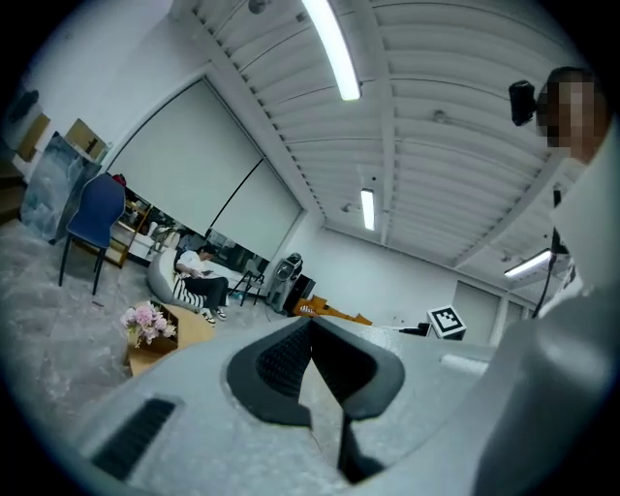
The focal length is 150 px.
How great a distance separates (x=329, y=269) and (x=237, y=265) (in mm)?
2407

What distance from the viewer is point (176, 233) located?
1.615 meters

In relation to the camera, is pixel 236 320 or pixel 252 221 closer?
pixel 236 320

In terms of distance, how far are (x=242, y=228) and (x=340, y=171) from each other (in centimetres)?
213.6

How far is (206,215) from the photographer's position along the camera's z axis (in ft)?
6.763

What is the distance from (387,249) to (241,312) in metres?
3.742

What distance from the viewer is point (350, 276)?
148.13 inches

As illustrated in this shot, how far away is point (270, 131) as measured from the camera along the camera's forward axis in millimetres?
2130

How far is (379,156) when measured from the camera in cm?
177.1

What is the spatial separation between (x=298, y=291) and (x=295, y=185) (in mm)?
2575

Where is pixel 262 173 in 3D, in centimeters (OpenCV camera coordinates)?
(-93.0, -137.5, 263.4)

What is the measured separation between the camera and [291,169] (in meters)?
2.832

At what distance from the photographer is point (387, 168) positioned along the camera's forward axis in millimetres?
1687

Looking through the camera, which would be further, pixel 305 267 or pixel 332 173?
pixel 305 267

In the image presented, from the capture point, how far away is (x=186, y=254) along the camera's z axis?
1609 millimetres

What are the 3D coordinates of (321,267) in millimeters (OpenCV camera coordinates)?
(340, 701, 4156)

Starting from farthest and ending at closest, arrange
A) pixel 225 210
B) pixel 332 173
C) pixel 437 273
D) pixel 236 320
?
pixel 437 273 > pixel 332 173 > pixel 225 210 > pixel 236 320

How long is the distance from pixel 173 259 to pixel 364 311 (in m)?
3.878

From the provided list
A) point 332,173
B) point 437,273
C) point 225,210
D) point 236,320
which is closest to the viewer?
point 236,320

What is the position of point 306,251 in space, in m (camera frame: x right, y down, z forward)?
(-0.084, 0.236, 4.418)

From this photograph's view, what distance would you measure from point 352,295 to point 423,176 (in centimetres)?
302.0

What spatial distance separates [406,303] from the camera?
9.743 ft

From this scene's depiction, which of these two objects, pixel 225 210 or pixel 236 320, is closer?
pixel 236 320
